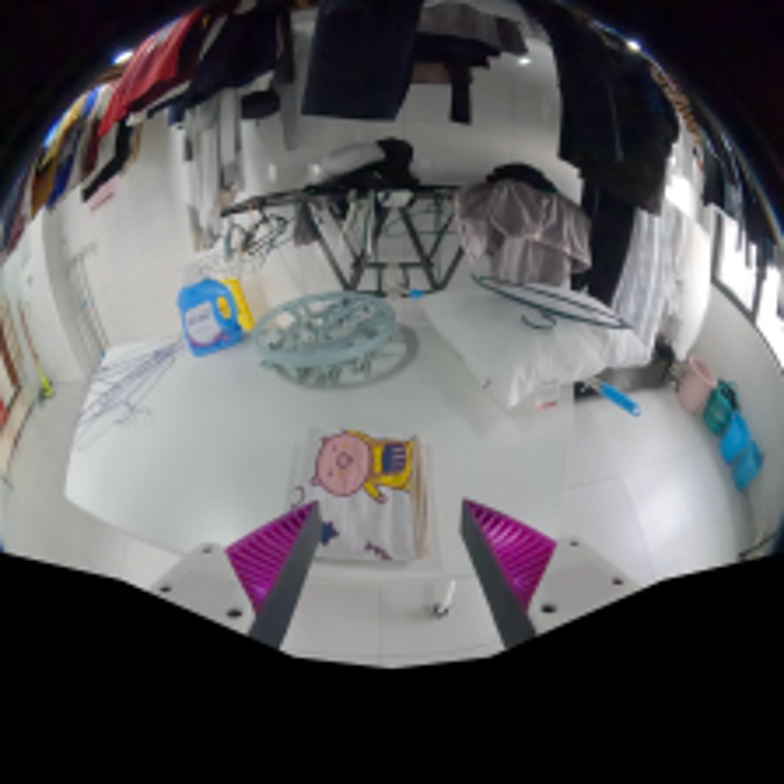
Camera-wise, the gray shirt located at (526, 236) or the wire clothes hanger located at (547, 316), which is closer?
the wire clothes hanger

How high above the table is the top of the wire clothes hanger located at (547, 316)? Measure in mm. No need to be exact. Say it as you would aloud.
one hundred fifty-four millimetres

